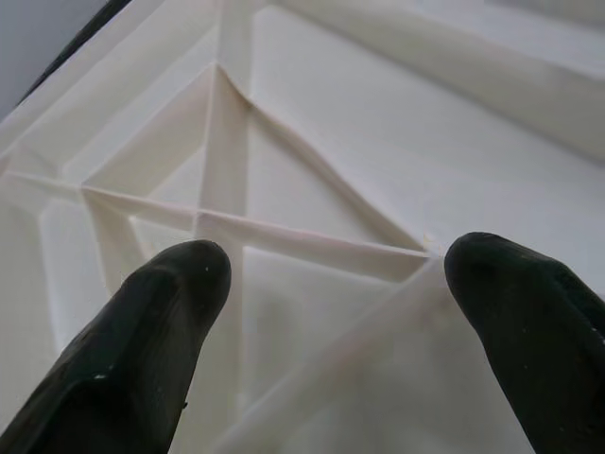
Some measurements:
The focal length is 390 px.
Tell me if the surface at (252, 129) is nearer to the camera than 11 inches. Yes
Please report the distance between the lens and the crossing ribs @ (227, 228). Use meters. Approximately 0.157 meters
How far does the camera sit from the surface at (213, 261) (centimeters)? Approximately 8.7 centimeters
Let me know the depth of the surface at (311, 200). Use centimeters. Approximately 15.5 centimeters
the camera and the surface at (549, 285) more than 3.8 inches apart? No
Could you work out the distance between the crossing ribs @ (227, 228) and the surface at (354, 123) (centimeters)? Approximately 7.2 centimeters
